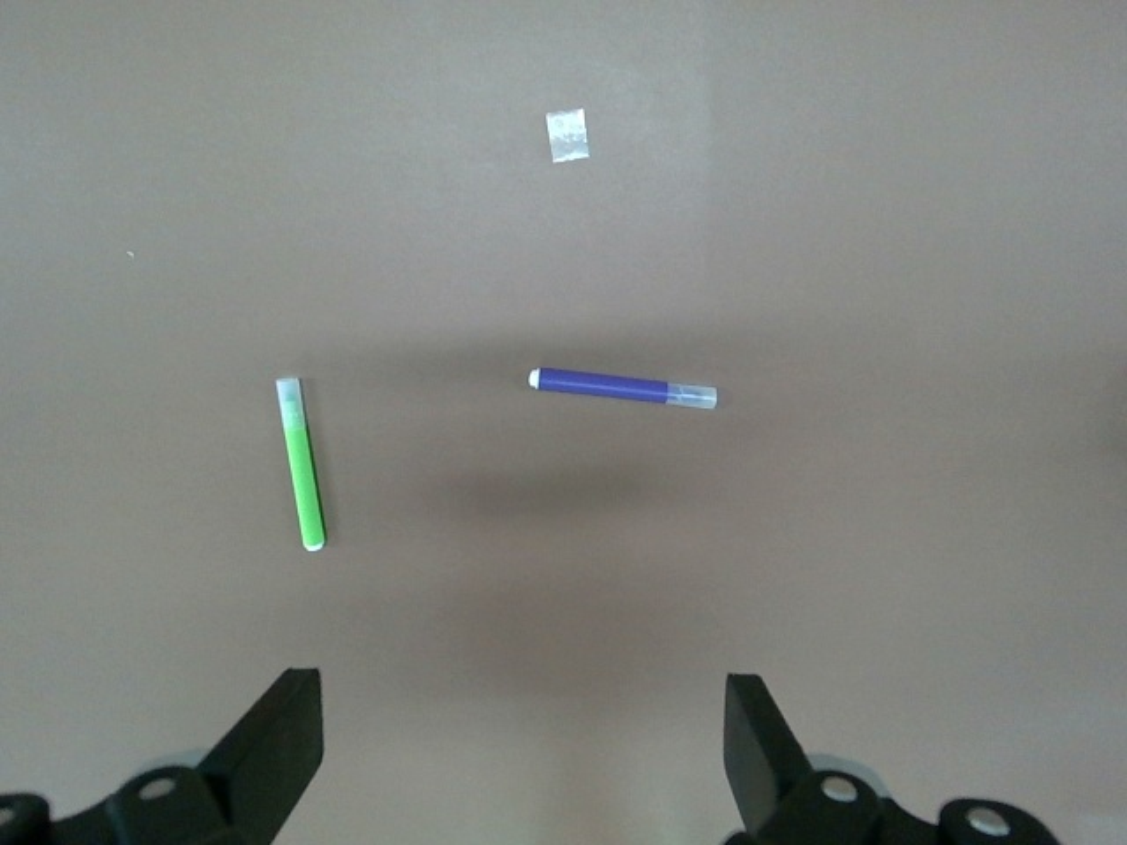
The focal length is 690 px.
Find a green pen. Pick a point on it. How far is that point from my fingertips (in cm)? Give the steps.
Where the fingertips would meet: pixel (526, 688), depth ≈ 16.4 cm
Green pen: pixel (310, 523), depth ≈ 51.1 cm
Ahead = object depth - fingertip depth = 51.1 - 16.4 = 34.7 cm
Right of the fingertips ≈ -18.3 cm
Down from the fingertips ≈ 0.8 cm
Distance = √(ahead² + right² + down²) = √(34.7² + (-18.3)² + 0.8²) = 39.2 cm
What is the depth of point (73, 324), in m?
0.469
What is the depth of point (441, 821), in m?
0.601
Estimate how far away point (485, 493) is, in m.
0.509
